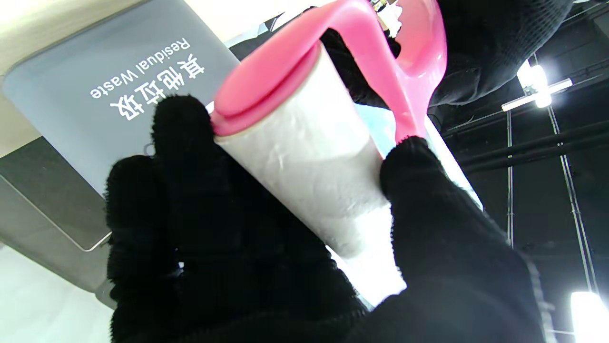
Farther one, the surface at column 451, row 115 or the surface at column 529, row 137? the surface at column 451, row 115
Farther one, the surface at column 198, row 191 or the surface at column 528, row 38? the surface at column 528, row 38
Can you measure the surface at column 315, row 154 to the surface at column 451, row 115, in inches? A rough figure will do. 195 inches
